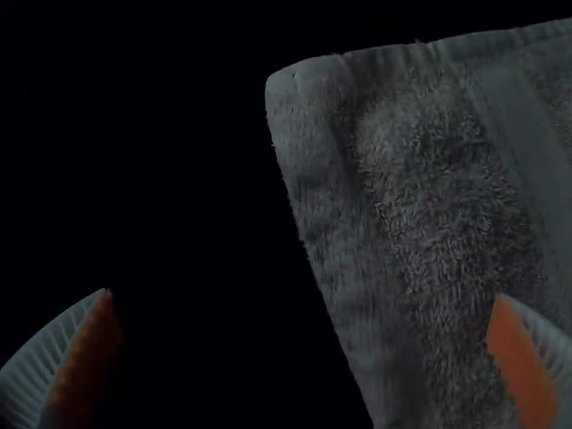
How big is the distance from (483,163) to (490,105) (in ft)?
0.069

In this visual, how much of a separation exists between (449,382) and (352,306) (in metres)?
0.033

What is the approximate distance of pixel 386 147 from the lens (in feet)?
0.436

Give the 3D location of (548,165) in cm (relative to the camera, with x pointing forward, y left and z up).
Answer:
(13.9, -7.6, 1.8)

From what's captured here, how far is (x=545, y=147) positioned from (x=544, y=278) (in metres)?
0.043

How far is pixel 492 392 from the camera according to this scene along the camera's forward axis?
4.67 inches

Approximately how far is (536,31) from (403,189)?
0.301 ft

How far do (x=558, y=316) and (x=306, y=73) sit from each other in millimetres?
103

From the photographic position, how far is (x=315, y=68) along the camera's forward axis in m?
0.136

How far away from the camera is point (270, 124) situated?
135 millimetres

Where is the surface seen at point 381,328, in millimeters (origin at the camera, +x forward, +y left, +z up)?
(121, -18, -26)

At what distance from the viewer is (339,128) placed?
0.437ft

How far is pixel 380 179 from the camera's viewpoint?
13.1 centimetres

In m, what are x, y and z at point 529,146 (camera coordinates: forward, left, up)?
(0.139, -0.070, 0.024)

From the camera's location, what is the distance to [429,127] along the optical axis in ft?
0.445

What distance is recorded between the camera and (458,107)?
13.9cm

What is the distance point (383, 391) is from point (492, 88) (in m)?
0.098

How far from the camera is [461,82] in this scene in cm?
14.2
